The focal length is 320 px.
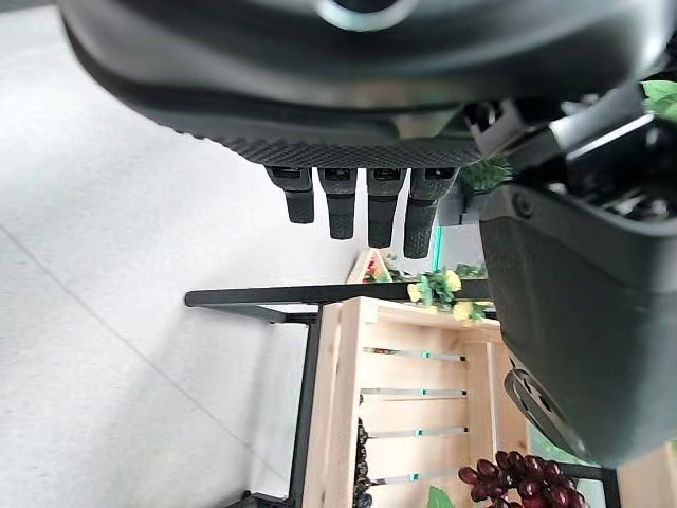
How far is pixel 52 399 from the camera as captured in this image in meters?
0.43

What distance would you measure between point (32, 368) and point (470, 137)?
0.59 meters

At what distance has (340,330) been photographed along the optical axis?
0.45m

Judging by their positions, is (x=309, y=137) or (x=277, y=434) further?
(x=277, y=434)

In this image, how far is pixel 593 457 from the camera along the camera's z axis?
0.244 feet

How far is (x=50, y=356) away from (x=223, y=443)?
37.5 centimetres

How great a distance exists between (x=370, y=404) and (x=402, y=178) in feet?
1.43

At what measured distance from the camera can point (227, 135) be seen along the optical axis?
2.55 inches

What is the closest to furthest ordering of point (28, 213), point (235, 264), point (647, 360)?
point (647, 360)
point (28, 213)
point (235, 264)

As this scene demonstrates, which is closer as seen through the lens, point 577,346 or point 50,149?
point 577,346

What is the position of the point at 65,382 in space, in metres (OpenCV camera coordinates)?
(-0.402, 0.164, 0.444)

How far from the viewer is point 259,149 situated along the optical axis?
7.4 cm

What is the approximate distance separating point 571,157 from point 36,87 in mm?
655

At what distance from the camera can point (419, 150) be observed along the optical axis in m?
0.07

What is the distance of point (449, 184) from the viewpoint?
12.3 cm

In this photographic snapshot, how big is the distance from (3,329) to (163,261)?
0.23 m

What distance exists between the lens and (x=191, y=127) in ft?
0.20

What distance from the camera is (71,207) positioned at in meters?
0.47

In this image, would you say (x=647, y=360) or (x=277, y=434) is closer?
(x=647, y=360)

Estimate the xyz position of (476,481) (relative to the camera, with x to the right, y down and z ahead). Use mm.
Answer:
(184, 326, 485)

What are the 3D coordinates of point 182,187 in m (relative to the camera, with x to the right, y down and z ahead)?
(-0.343, -0.153, 0.644)

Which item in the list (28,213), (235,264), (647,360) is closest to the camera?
(647,360)

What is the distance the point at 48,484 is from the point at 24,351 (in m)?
0.18
